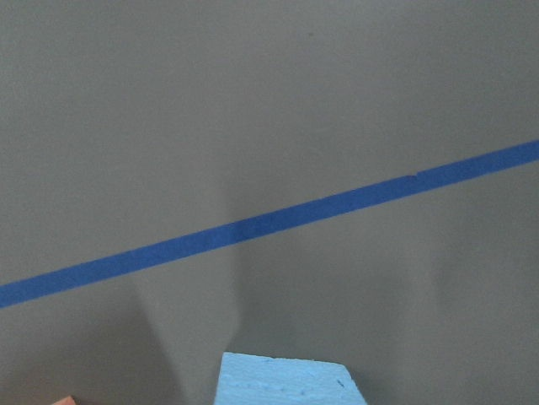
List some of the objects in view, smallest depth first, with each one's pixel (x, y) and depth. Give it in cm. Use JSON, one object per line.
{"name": "light blue foam block", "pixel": [243, 379], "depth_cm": 16.0}
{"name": "blue tape strip", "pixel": [67, 278], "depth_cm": 18.0}

